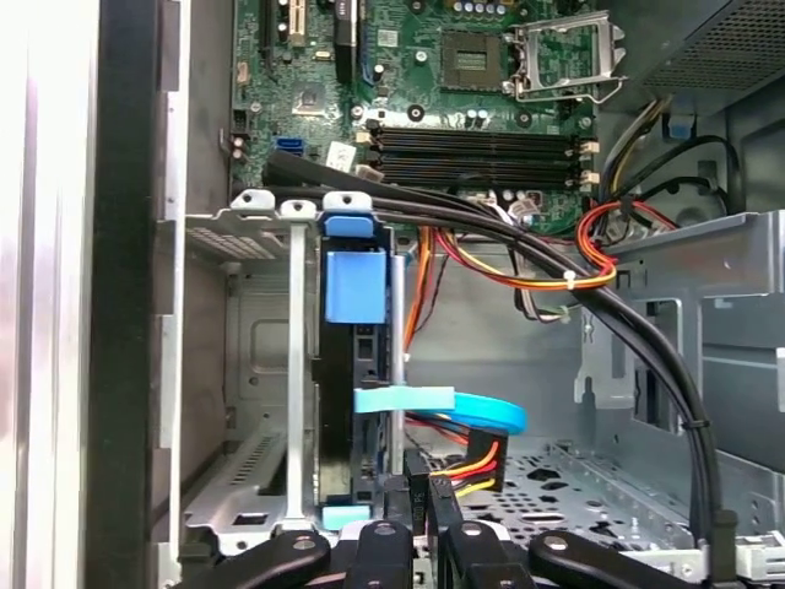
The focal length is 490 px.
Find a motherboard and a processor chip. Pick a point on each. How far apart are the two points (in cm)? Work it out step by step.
Motherboard: pixel (385, 91), depth ≈ 32.4 cm
Processor chip: pixel (470, 54), depth ≈ 33.0 cm
Offset in the image plane ≈ 6.5 cm
Depth offset = 33.0 − 32.4 = 0.6 cm
Distance = √(offset in the image plane² + depth offset²) = √(6.5² + 0.6²) = 6.5 cm
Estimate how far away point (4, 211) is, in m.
0.317
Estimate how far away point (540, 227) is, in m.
0.332
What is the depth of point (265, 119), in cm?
31.7
